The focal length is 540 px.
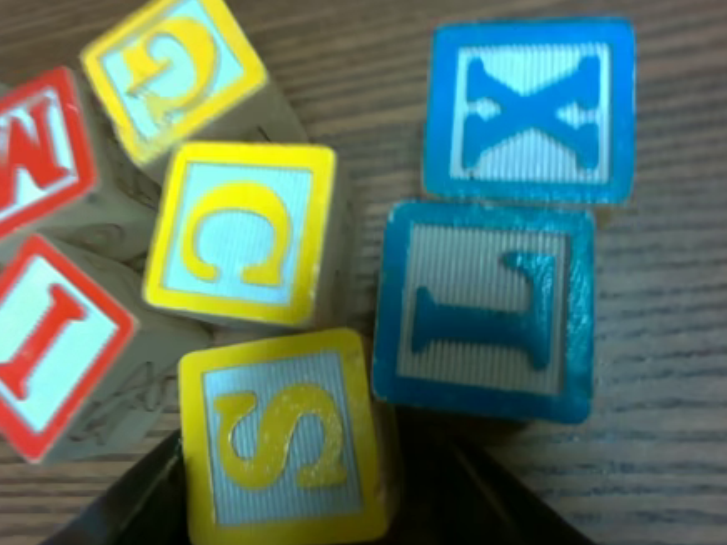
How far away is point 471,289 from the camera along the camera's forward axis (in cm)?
8.1

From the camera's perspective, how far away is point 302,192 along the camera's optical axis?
0.09 m

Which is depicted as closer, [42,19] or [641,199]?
[641,199]

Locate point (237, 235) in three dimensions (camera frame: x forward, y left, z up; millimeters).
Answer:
(87, 21, 6)

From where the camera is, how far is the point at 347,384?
81 mm

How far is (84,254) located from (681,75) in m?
0.12

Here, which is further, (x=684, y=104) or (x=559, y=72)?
(x=684, y=104)

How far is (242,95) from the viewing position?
92 mm

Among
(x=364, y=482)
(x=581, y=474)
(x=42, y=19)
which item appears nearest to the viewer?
(x=364, y=482)

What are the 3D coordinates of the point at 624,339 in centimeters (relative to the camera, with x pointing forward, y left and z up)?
(10.4, -4.8, -1.2)

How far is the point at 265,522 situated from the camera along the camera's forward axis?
0.08 metres

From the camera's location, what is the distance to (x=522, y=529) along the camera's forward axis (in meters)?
0.06

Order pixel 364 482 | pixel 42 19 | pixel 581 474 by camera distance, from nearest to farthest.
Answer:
1. pixel 364 482
2. pixel 581 474
3. pixel 42 19

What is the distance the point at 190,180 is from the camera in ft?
0.30

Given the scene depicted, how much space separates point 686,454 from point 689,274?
3.2 centimetres

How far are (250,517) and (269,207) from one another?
0.05 metres

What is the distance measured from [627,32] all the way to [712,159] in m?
0.04

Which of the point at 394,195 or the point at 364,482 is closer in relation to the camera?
the point at 364,482

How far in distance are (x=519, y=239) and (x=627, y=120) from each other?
23 millimetres

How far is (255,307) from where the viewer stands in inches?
3.34

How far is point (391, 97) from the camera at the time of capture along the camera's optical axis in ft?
0.40

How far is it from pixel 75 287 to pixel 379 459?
0.06 meters

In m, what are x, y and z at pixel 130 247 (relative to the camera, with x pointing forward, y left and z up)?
(0.115, 0.051, 0.005)
